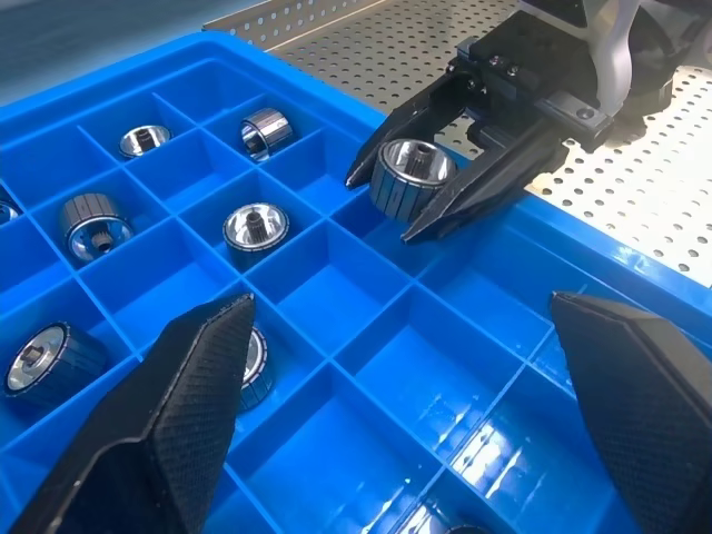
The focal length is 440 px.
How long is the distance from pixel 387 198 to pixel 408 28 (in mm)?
355

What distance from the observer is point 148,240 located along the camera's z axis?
0.699 feet

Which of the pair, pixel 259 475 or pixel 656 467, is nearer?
pixel 656 467

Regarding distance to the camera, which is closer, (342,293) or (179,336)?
(179,336)

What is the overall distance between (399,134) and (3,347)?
0.200 meters

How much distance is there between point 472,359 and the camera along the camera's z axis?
190 mm

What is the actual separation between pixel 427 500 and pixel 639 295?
0.114 meters

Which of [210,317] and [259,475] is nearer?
[210,317]

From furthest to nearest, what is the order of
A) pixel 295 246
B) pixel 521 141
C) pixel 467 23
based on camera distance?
1. pixel 467 23
2. pixel 295 246
3. pixel 521 141

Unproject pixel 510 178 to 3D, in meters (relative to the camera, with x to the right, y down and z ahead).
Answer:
(0.061, -0.036, 0.172)

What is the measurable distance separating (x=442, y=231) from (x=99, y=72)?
232mm

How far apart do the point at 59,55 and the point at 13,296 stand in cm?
30.8

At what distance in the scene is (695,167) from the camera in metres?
0.314

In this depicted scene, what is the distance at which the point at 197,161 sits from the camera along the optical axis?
0.891 ft

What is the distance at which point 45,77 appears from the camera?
0.389 metres

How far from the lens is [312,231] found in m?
0.212

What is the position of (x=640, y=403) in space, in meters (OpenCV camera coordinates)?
(0.046, 0.021, 0.070)

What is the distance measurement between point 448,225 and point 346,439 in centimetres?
9.9

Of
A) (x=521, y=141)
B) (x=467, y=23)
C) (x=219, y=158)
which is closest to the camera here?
(x=521, y=141)

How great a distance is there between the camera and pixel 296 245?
8.26 inches

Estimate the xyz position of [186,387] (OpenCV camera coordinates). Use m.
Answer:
(-0.026, 0.018, 0.066)

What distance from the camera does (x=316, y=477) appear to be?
0.573 ft

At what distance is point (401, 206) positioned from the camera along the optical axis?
18.7 cm
